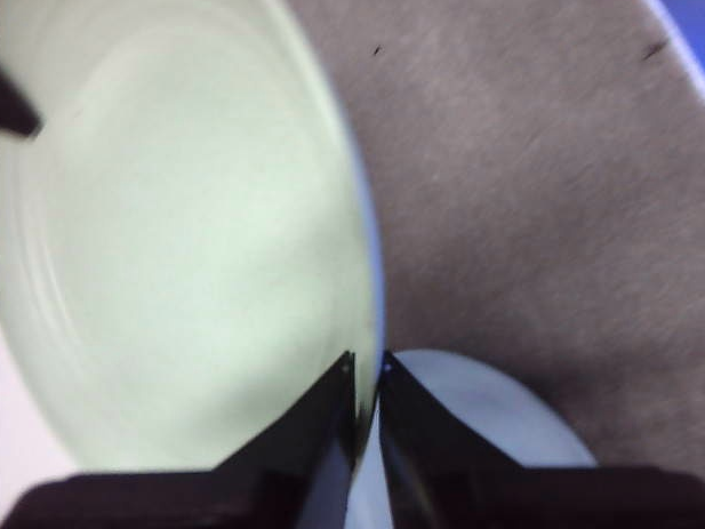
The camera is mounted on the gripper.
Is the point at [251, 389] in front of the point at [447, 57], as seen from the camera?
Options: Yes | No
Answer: Yes
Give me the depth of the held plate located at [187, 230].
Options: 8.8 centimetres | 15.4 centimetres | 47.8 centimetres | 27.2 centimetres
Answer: 15.4 centimetres
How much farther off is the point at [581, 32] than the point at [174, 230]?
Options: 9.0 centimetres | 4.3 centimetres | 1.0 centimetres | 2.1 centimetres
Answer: 9.0 centimetres
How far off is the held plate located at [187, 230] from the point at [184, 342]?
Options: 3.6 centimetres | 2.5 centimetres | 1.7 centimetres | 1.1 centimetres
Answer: 3.6 centimetres
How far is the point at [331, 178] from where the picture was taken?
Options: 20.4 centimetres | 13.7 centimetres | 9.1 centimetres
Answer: 13.7 centimetres
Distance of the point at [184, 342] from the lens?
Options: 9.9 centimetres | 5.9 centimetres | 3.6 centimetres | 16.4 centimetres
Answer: 16.4 centimetres
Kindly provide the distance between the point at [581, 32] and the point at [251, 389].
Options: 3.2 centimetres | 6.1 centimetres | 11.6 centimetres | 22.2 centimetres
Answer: 22.2 centimetres
